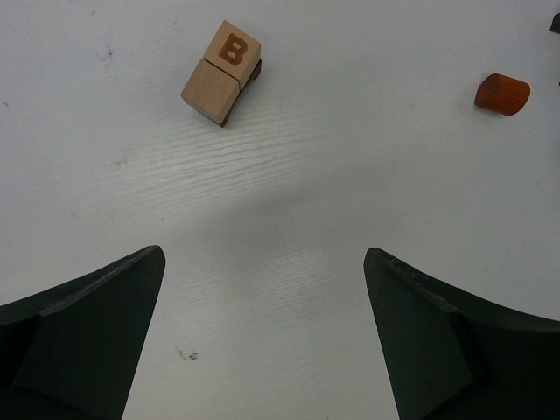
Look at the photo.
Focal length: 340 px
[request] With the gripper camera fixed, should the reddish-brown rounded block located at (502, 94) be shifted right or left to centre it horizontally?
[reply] left
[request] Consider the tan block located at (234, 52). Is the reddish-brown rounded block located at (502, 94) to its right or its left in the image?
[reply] right
